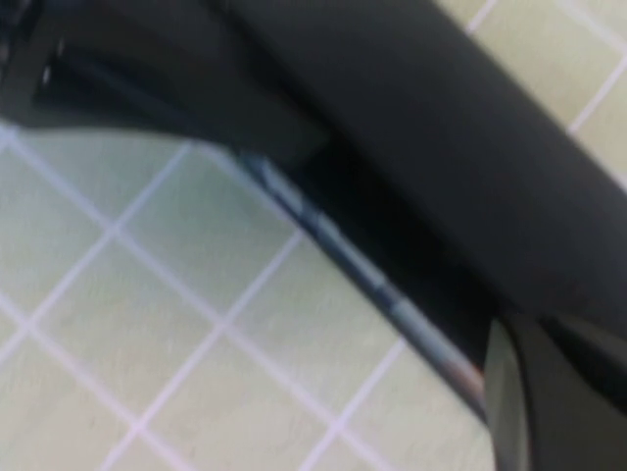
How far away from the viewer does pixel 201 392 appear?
7.50 inches

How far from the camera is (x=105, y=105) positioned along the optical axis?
12.2 cm

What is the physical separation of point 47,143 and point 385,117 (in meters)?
0.12

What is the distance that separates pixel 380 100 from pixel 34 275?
0.13 meters

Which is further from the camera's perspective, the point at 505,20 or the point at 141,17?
the point at 505,20

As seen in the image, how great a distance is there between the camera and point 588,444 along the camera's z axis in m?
0.07

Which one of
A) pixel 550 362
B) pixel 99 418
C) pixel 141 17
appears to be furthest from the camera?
pixel 99 418

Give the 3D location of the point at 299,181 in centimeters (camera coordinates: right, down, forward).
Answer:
(-0.3, -1.9, 16.4)

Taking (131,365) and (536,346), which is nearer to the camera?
(536,346)

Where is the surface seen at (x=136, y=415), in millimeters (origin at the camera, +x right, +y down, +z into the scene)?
(-55, 53, 189)

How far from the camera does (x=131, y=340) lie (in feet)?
0.63

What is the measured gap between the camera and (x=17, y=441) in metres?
0.19

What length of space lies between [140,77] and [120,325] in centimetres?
9.7

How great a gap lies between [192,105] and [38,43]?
0.03 metres

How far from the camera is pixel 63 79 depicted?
0.377 ft

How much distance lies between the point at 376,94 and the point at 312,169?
27 millimetres

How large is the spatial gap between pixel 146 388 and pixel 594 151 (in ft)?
0.55

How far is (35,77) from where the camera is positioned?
112mm

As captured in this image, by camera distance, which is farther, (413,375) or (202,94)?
(413,375)

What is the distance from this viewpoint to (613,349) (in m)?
0.10

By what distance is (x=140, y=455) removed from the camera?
187 mm

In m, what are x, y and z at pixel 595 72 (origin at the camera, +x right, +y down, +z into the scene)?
(0.097, -0.060, 0.204)

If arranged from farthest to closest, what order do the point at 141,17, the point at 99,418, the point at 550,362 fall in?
the point at 99,418 > the point at 141,17 > the point at 550,362
